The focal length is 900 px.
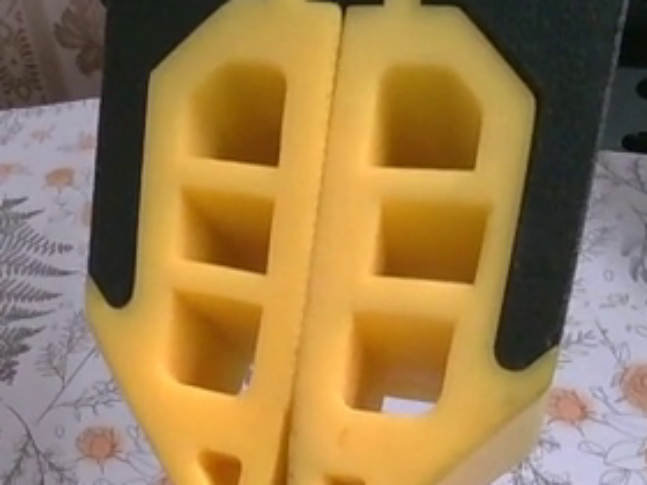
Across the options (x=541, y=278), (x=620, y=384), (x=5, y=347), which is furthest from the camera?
(x=5, y=347)

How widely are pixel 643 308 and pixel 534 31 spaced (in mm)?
369

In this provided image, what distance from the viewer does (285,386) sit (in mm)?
94

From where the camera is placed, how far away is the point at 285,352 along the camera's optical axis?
94mm

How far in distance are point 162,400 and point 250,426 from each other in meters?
0.01

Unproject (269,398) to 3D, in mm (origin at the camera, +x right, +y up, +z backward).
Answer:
(-6, -17, -94)

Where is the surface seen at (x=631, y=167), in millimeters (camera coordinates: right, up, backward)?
(166, 39, -521)

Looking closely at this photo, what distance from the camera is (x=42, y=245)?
503mm

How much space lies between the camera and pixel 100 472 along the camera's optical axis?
374mm

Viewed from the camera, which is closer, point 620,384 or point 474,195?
point 474,195

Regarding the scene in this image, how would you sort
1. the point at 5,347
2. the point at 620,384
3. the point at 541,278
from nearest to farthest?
1. the point at 541,278
2. the point at 620,384
3. the point at 5,347

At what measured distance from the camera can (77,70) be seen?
26.58 inches

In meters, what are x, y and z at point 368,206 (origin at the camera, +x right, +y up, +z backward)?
(0.004, 0.003, -0.093)

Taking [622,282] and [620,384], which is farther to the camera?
[622,282]

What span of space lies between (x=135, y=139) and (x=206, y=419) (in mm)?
32

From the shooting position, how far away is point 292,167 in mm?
95

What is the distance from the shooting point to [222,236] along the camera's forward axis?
0.10 m

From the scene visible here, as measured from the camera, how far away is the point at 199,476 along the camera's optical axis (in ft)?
0.32

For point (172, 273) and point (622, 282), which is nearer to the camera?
point (172, 273)

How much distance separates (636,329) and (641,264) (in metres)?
0.05

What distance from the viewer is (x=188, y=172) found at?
0.10m

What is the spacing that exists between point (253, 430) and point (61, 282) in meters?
0.40
